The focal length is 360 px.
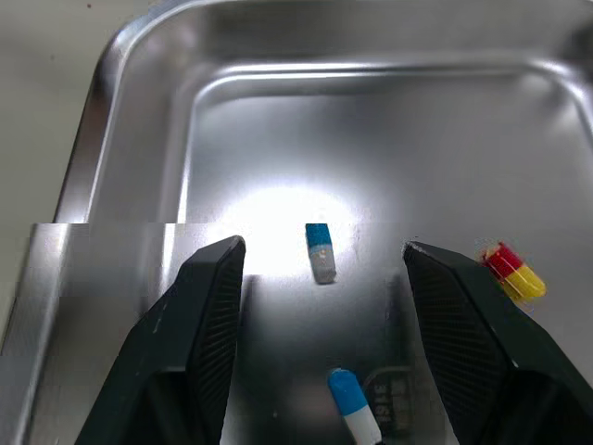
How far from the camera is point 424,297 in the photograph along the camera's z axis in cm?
9.5

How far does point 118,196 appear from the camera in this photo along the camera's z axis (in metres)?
0.11

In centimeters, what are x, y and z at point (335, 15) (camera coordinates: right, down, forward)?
(1.7, -8.4, 14.1)

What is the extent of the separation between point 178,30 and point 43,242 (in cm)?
9.3

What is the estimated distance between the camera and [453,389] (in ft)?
0.24

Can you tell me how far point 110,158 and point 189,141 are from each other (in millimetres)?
34

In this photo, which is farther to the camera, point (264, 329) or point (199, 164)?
point (199, 164)

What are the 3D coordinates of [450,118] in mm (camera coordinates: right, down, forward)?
(66, -45, 148)

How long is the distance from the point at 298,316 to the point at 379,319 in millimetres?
26

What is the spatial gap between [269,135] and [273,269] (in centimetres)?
5.5

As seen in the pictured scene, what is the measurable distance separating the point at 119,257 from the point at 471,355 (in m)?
0.10

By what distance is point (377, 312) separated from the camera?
0.12 metres

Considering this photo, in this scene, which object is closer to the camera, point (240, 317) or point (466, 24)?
point (240, 317)

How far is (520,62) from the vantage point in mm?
148

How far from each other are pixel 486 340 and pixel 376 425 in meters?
0.05

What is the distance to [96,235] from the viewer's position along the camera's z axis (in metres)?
0.10

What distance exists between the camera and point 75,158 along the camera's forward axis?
0.11 metres

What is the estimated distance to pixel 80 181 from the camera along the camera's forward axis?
104 millimetres

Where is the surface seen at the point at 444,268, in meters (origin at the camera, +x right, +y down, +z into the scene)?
(0.033, 0.009, 0.078)

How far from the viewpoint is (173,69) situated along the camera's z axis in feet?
0.45
